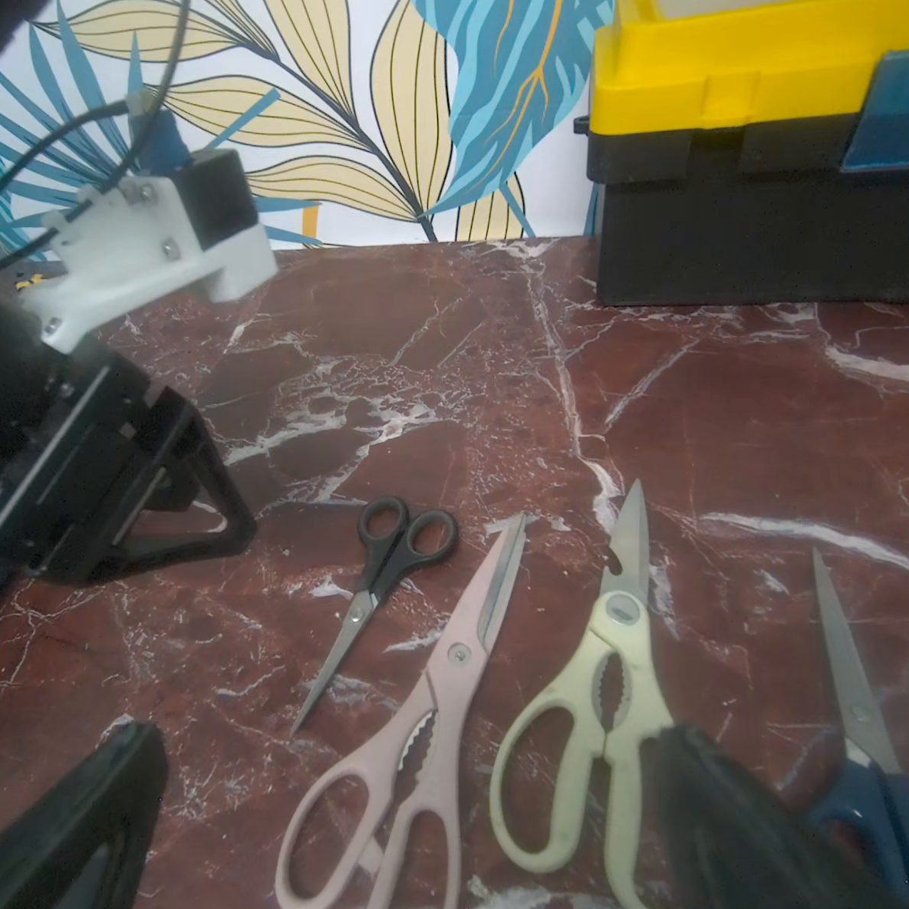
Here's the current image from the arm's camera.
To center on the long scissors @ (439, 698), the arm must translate right.
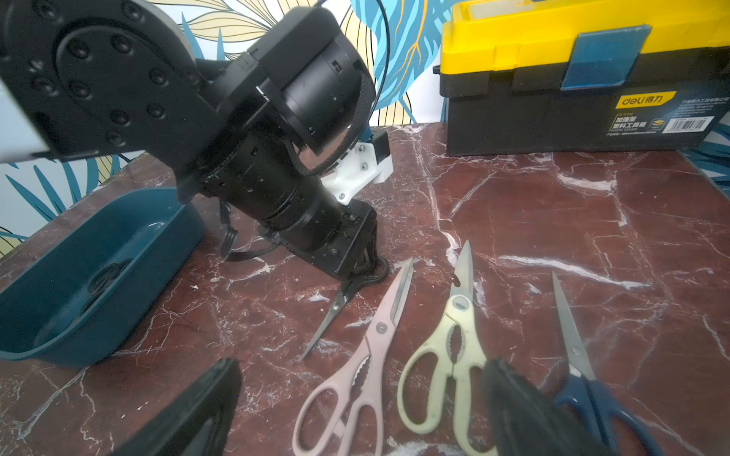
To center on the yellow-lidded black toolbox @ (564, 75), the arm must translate right.
